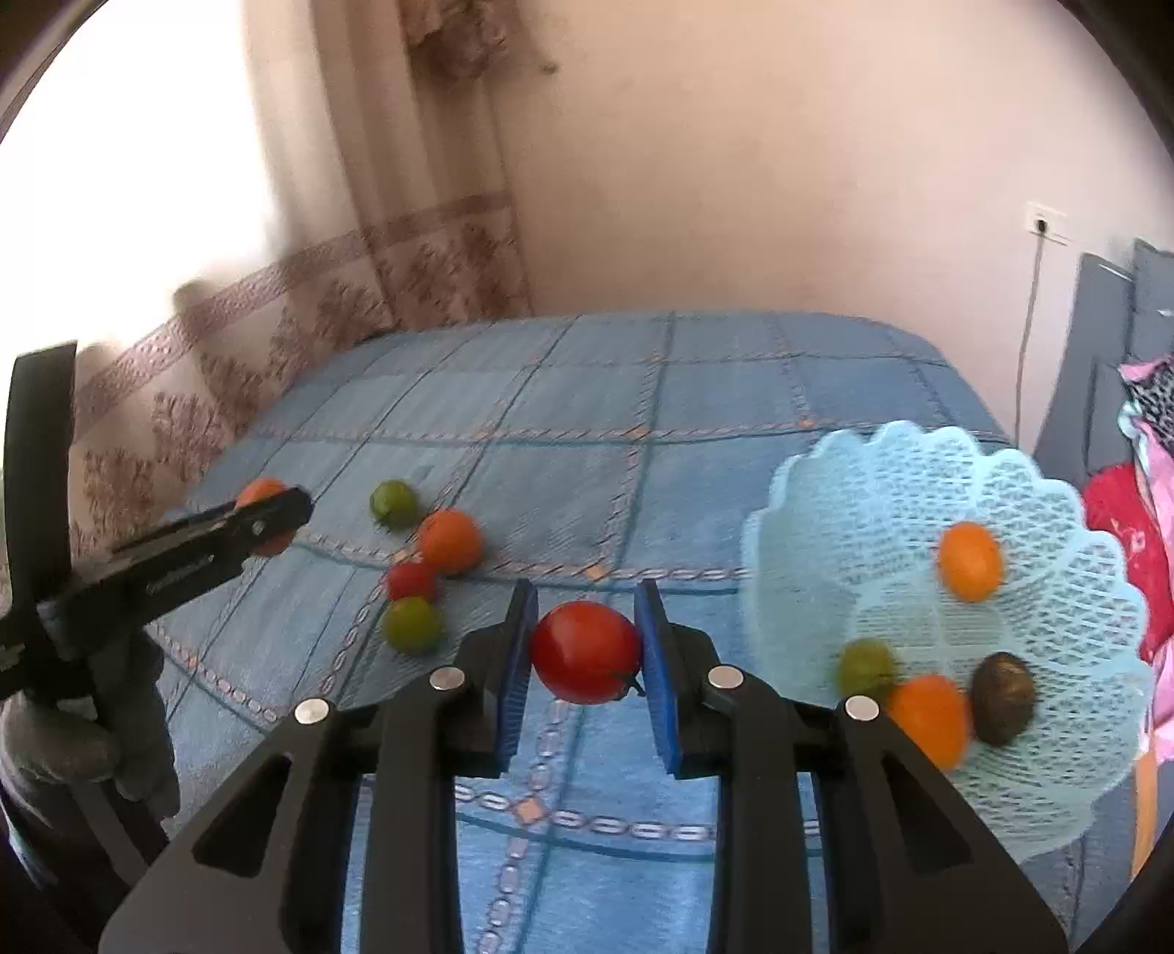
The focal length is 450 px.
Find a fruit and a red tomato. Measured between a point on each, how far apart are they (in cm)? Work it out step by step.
Fruit: pixel (446, 538), depth ≈ 24.1 cm
Red tomato: pixel (585, 650), depth ≈ 9.7 cm
Offset in the image plane ≈ 7.6 cm
Depth offset = 24.1 - 9.7 = 14.4 cm
Straight-line distance = √(offset in the image plane² + depth offset²) = √(7.6² + 14.4²) = 16.3 cm
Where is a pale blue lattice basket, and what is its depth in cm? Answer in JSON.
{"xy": [837, 555], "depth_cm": 19.5}
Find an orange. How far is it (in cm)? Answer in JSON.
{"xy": [963, 551], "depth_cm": 15.6}
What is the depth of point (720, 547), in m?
0.236
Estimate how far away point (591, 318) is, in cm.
55.4
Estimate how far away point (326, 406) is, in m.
0.461
